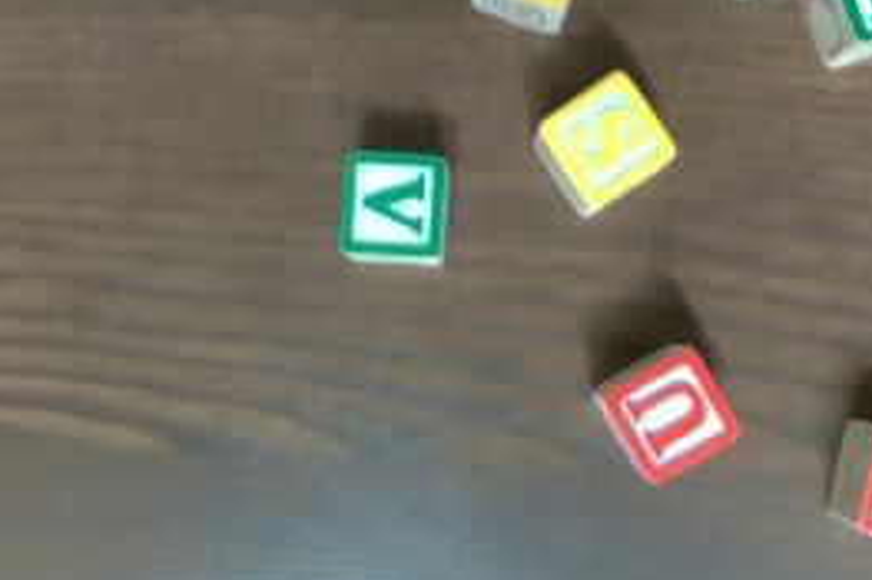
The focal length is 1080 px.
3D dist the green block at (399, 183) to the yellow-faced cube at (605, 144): 0.061 m.
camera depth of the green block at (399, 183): 0.318 m.
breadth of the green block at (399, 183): 0.030 m.
